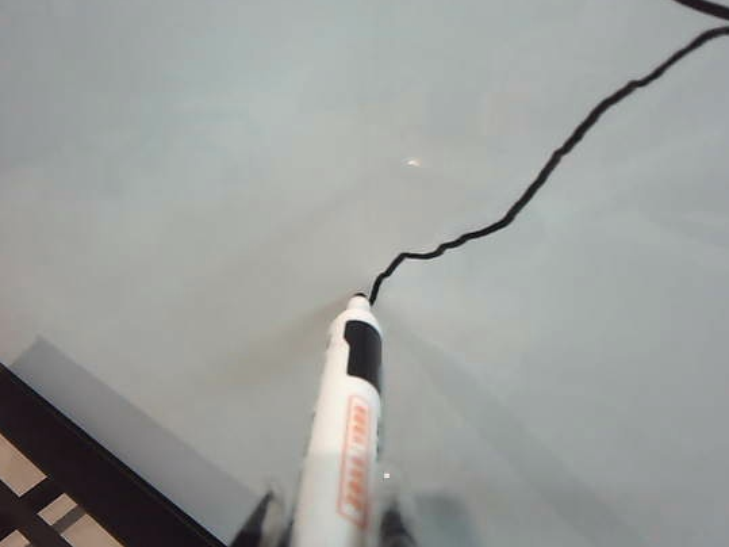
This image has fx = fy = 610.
Give the depth of the spot at (22, 431) relative to the camera. Roughly is fine. Don't use digits.
=> Forty-six centimetres
distance from the spot at (10, 398) to the spot at (338, 490)? Roughly is fine. Don't use digits.
=> Forty-eight centimetres
Could you tell me how far apart the spot at (77, 452) and the spot at (22, 431) really are? Roughly is fine. Don't use digits.
=> Five centimetres
If you measured from the camera, would the spot at (10, 398) or the spot at (173, 535) be closer?
=> The spot at (173, 535)
What depth would a depth sensor at the camera report for the spot at (77, 452)? Roughly is fine. Don't use digits.
=> Forty-five centimetres
Compute the depth of the spot at (2, 496) in camera coordinates. Roughly is fine. Don't use digits.
=> Eighty-six centimetres
What's the extra depth of the spot at (98, 481) beyond the spot at (338, 490)? Roughly is fine. Don't use digits.
=> Thirty-three centimetres
